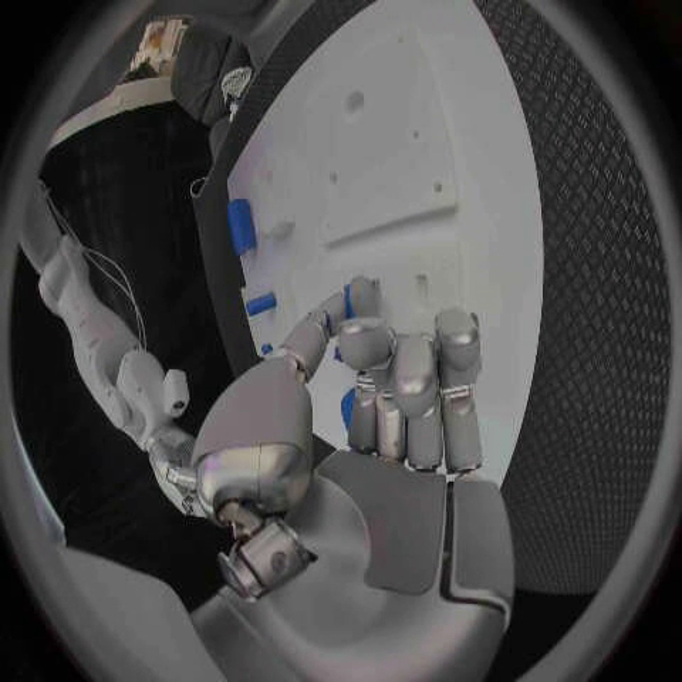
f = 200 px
- Need the farther of the spot at pixel (203, 380) and the spot at pixel (510, 382) from the camera.
- the spot at pixel (203, 380)
- I need to know which of the spot at pixel (336, 267) and the spot at pixel (380, 245) is farther from the camera.
- the spot at pixel (336, 267)
- Not the pixel distance, the real one: how far is the spot at pixel (225, 287) from the spot at pixel (336, 267)? Report lengths in centimetres.
- 37.6 cm
- How far is the spot at pixel (327, 381) from me, looking through this camera? Report lengths in centimetres.
- 23.3 cm
